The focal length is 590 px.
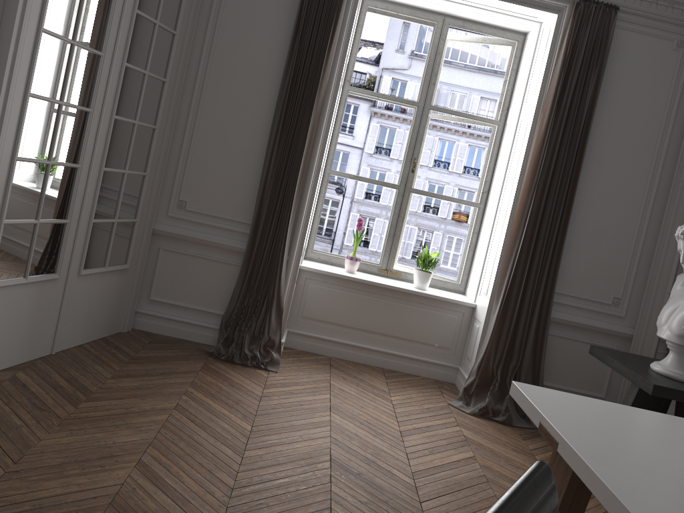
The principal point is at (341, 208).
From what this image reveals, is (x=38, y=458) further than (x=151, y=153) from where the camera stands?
No

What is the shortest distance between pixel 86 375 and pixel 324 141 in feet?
7.34

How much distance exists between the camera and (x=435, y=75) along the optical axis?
16.7 feet

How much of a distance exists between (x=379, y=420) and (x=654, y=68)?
329cm

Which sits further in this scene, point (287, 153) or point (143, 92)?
point (287, 153)

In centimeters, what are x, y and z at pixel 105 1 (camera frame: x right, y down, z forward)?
(-135, -119, 338)

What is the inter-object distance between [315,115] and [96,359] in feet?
7.19

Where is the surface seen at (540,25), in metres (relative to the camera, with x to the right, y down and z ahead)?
(1.60, -1.48, 4.78)

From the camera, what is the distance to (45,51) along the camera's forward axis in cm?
304

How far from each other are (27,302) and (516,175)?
3.45 meters

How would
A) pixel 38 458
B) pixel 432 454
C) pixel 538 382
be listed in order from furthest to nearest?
pixel 538 382
pixel 432 454
pixel 38 458

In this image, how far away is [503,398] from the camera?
433cm

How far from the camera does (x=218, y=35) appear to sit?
4379mm

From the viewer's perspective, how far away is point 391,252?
5.16 meters

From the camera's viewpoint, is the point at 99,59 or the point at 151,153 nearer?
the point at 99,59

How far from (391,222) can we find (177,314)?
1928 millimetres

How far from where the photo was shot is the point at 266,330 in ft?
14.2

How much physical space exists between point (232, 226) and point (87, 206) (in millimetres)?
1114

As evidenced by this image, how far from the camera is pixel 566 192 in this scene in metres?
4.42

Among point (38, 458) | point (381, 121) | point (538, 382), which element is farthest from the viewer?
point (381, 121)

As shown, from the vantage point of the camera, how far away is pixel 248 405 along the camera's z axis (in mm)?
3515

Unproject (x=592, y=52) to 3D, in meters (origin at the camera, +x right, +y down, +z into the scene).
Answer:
(1.86, -1.16, 4.37)

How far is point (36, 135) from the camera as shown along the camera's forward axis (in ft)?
10.2
